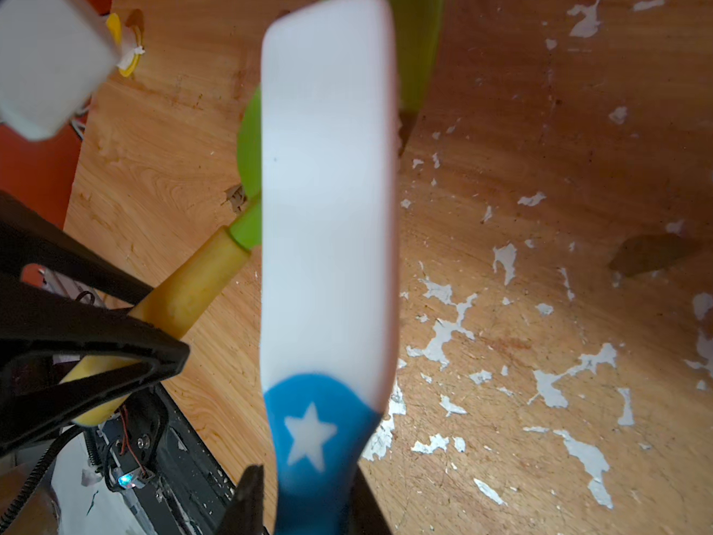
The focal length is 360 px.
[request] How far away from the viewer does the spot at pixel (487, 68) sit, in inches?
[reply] Roughly 8.2 inches from the viewpoint.
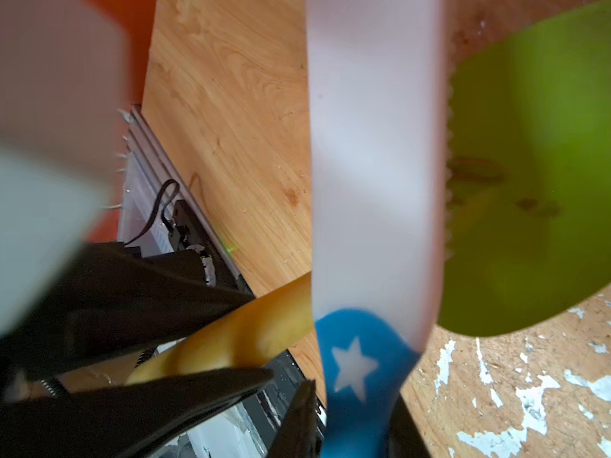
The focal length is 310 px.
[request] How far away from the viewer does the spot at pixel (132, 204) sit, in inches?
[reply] Roughly 23.2 inches from the viewpoint.
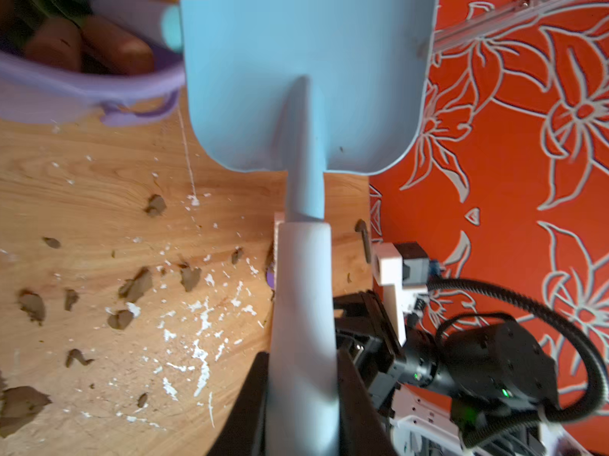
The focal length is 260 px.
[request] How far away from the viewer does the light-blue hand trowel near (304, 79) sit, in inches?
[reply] Roughly 4.0 inches from the viewpoint.
